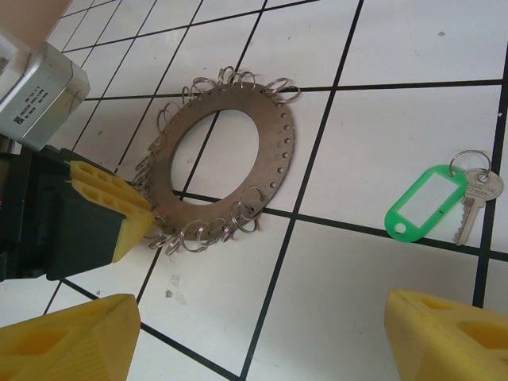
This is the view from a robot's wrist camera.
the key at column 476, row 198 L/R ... right
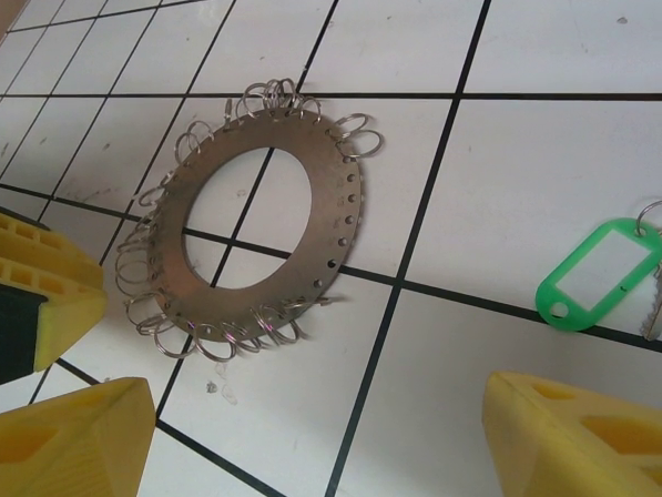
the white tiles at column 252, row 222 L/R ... left
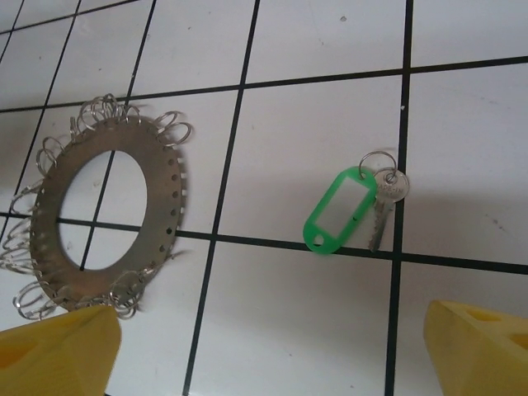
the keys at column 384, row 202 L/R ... right
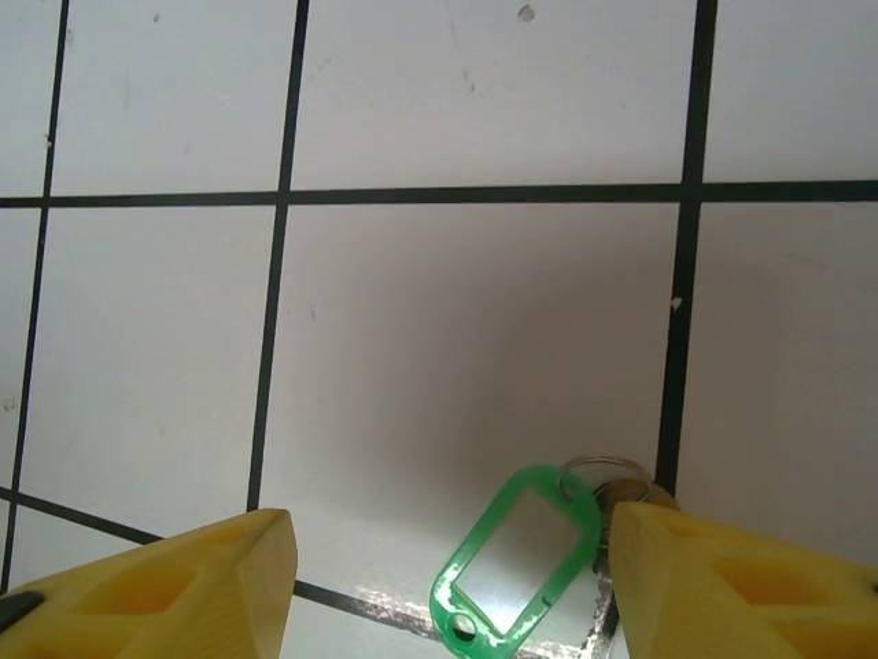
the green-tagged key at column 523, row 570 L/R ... right
